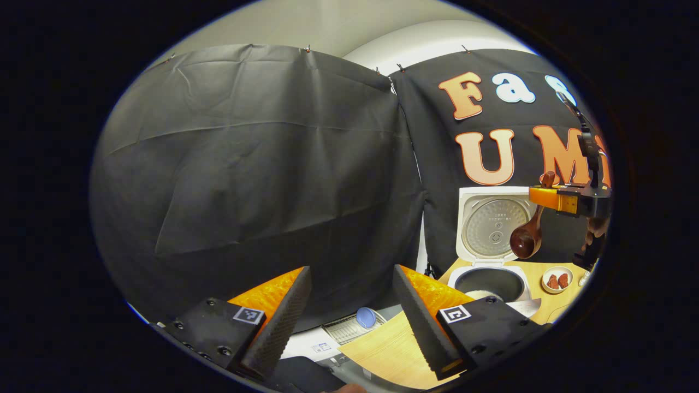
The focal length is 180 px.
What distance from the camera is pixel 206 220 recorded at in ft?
1.17

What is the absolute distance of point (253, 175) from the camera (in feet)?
1.46

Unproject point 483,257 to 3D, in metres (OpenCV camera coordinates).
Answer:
(0.400, 0.200, 0.379)

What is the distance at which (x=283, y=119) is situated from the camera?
0.50 metres

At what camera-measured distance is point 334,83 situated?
0.69 metres

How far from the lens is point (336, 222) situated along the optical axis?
65.8 centimetres

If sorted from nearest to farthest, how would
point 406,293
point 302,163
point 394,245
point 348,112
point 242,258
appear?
point 406,293, point 242,258, point 302,163, point 348,112, point 394,245

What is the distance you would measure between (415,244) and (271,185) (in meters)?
1.00

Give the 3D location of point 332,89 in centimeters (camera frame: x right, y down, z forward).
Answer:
(-8.1, -58.7, 67.3)

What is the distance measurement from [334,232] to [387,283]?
2.250 ft

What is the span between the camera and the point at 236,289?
0.41 m

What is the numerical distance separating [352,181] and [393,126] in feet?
1.79

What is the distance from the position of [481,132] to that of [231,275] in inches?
49.51

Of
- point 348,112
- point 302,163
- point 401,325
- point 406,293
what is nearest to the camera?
point 406,293

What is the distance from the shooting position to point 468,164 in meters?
0.76

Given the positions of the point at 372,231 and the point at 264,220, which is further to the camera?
the point at 372,231

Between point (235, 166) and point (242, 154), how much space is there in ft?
0.15

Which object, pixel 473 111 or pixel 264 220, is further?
pixel 473 111

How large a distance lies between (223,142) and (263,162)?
150mm

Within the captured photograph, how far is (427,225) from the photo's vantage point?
108.5cm

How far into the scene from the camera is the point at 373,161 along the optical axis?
2.606ft

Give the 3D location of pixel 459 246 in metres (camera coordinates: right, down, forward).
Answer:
(0.320, 0.159, 0.417)
